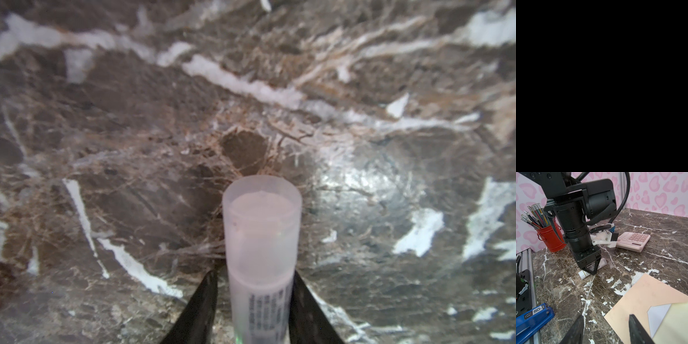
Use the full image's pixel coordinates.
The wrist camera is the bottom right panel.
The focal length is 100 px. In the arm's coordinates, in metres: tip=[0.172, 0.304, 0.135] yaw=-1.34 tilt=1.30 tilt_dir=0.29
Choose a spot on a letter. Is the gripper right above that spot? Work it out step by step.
Letter: pixel (658, 315)
Where the gripper would land: (619, 340)
Gap right in the picture ≈ 0.084 m
Gap up in the picture ≈ 0.036 m
Picture right, in the arm's axes = (cos(yaw), sin(yaw)) = (cos(-1.34), sin(-1.34)) = (0.229, -0.973)
Picture up, in the arm's axes = (-sin(yaw), cos(yaw)) = (0.973, 0.229)
Move = gap right * picture right + gap up * picture up = 0.084 * (0.229, -0.973) + 0.036 * (0.973, 0.229) = (0.054, -0.073) m
Goal = tip + move = (0.172, 0.304) + (0.054, -0.073) = (0.226, 0.231) m
Length of the move = sqrt(0.054^2 + (-0.073)^2) = 0.091 m
Lined up (within 0.02 m)? 0.091 >= 0.02, so no
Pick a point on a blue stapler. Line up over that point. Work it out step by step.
Blue stapler: pixel (528, 319)
Where the gripper would land: (619, 340)
Gap right in the picture ≈ -0.186 m
Gap up in the picture ≈ 0.034 m
Picture right, in the arm's axes = (cos(yaw), sin(yaw)) = (cos(-1.34), sin(-1.34)) = (0.229, -0.973)
Picture up, in the arm's axes = (-sin(yaw), cos(yaw)) = (0.973, 0.229)
Move = gap right * picture right + gap up * picture up = -0.186 * (0.229, -0.973) + 0.034 * (0.973, 0.229) = (-0.010, 0.189) m
Goal = tip + move = (0.172, 0.304) + (-0.010, 0.189) = (0.162, 0.493) m
Length of the move = sqrt((-0.010)^2 + 0.189^2) = 0.189 m
Lined up before moving (within 0.02 m)? 0.189 >= 0.02, so no
